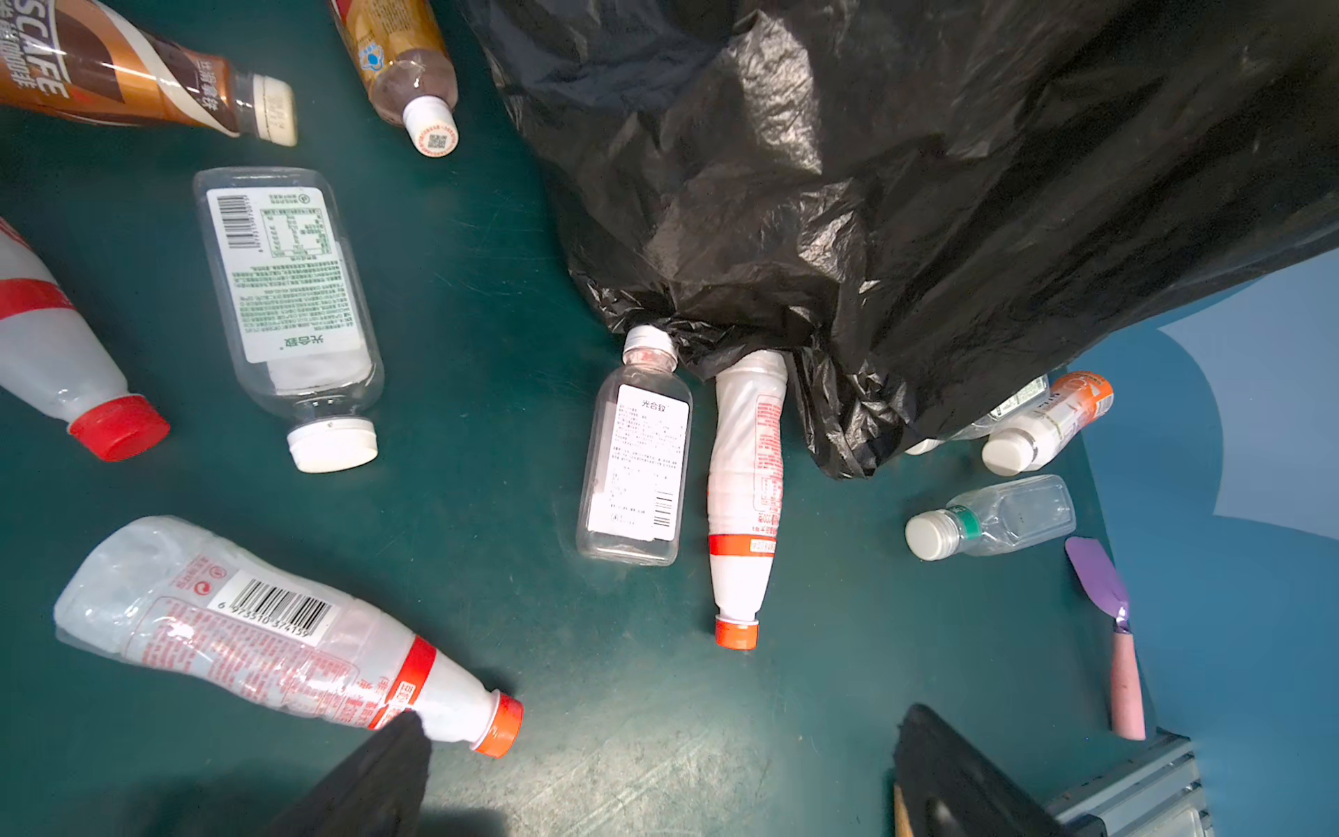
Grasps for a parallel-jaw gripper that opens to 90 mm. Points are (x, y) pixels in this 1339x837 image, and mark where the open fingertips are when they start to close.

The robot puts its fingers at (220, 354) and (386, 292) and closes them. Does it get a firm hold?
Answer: Yes

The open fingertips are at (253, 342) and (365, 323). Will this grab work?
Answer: No

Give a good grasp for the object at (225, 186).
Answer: [[218, 346], [393, 320]]

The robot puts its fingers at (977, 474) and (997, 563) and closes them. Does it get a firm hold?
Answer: Yes

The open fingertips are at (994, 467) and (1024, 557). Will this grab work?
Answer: Yes

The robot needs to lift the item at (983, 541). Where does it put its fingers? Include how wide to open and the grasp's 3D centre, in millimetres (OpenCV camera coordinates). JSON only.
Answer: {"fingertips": [[971, 477], [994, 562]], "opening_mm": 77, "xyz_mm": [309, 62, 450]}

